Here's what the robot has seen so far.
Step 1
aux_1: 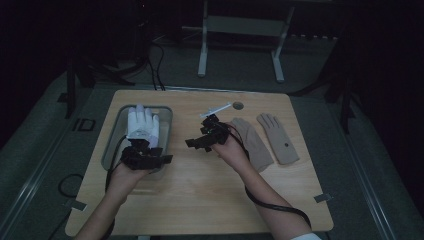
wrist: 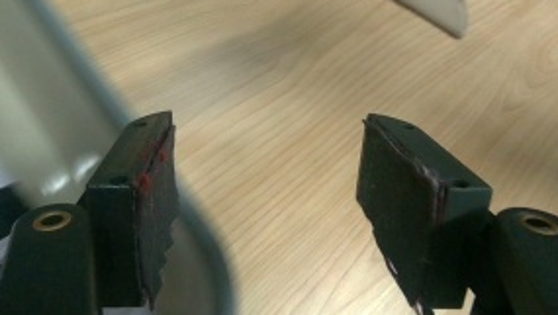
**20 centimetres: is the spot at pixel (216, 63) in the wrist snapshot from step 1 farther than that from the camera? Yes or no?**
Yes.

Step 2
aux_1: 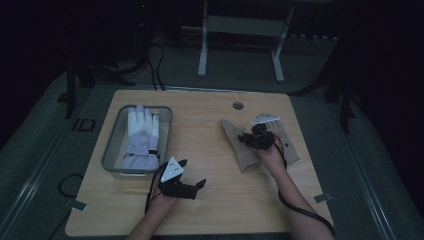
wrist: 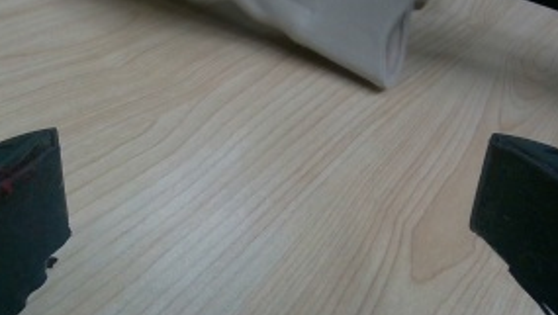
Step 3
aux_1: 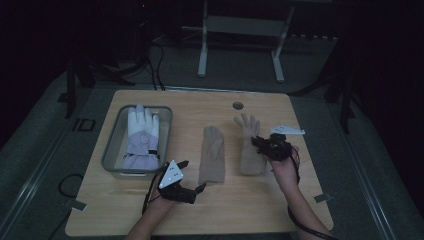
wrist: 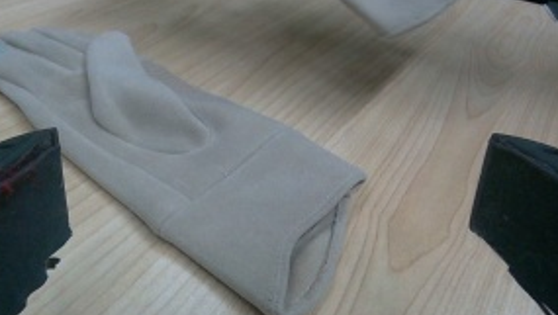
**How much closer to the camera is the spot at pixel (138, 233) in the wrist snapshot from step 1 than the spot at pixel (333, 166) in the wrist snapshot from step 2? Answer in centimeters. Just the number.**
13.5

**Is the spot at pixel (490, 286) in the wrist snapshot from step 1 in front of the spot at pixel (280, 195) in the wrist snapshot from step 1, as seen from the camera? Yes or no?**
Yes.

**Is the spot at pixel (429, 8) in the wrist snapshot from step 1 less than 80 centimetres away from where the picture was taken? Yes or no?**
Yes.

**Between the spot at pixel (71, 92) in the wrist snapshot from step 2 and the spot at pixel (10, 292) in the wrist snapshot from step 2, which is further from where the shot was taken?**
spot at pixel (71, 92) in the wrist snapshot from step 2

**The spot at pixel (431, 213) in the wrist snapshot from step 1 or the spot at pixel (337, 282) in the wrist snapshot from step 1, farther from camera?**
spot at pixel (337, 282) in the wrist snapshot from step 1

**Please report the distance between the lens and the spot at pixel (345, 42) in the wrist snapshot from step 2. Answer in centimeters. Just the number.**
25.0

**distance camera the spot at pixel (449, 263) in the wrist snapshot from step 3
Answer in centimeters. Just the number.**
17.5

